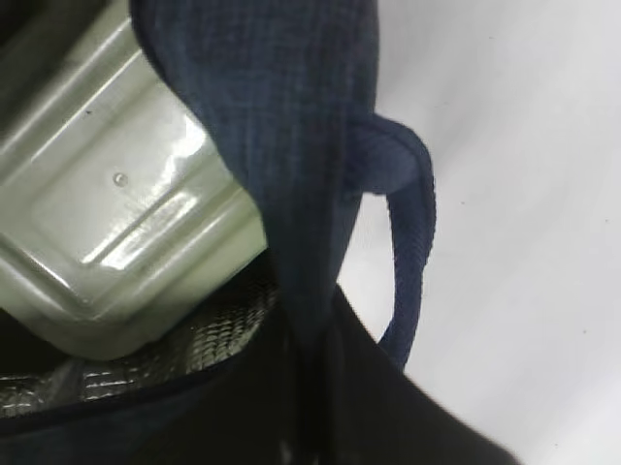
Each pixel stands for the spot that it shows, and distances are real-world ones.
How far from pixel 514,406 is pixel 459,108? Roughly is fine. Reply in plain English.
roughly 0.20 m
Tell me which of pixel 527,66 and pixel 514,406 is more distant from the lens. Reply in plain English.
Pixel 514,406 is further.
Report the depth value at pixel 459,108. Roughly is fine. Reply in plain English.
It's about 0.29 m away.
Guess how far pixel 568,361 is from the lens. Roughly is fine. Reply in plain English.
Depth: 0.32 m.
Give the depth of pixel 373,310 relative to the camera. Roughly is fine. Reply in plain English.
That's 0.31 m.
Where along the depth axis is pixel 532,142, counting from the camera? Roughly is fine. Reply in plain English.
About 0.29 m from the camera.
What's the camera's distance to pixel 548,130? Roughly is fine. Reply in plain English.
0.29 m from the camera.
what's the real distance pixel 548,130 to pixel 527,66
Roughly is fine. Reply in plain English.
Around 0.04 m.
